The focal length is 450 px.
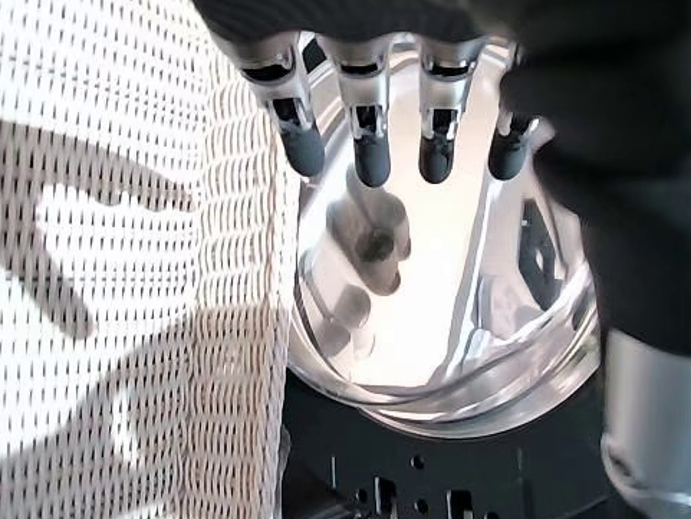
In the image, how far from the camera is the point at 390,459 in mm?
330

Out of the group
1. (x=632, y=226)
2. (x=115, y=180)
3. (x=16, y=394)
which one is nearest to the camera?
(x=632, y=226)

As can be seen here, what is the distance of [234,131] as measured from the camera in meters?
0.306

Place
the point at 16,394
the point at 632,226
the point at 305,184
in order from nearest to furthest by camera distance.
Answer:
the point at 632,226 < the point at 16,394 < the point at 305,184

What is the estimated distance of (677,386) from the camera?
5.9 cm

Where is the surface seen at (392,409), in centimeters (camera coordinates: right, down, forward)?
(3.5, 11.0, 31.9)

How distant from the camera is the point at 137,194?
28.5cm

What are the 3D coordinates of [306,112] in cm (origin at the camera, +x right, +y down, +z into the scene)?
(-1.2, -4.7, 15.0)

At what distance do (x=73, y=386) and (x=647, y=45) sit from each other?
0.961 ft

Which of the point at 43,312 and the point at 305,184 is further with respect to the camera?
the point at 305,184

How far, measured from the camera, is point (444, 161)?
0.579ft

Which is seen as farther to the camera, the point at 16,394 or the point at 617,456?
the point at 16,394

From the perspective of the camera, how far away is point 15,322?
238mm

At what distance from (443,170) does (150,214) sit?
19.3 cm

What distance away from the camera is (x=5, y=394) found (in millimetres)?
234

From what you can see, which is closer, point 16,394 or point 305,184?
point 16,394

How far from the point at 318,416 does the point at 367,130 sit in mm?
267

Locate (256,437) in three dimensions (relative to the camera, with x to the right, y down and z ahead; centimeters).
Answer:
(-5.8, 11.6, 28.9)

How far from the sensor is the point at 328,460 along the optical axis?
0.359 meters

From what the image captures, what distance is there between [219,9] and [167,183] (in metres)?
0.229

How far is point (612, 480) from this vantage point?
2.97 inches

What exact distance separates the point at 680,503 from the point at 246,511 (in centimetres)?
27.7

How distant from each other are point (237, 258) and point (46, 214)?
102mm
